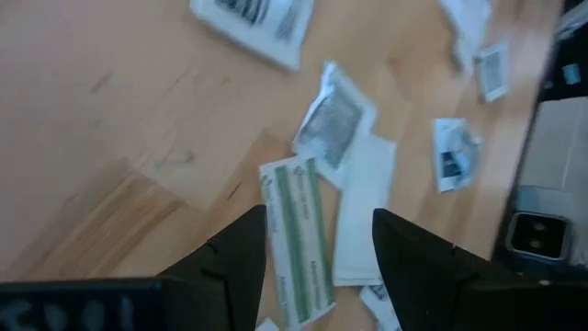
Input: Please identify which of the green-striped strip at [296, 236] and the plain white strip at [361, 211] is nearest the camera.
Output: The green-striped strip.
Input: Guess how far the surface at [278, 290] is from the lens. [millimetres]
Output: 147 millimetres.
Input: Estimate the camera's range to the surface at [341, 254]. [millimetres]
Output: 169 millimetres.
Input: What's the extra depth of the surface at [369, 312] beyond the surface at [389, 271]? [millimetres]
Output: 95 millimetres.
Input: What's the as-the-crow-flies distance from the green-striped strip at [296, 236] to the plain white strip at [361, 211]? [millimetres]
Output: 48 millimetres.
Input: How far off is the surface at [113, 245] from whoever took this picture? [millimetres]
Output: 106 millimetres.
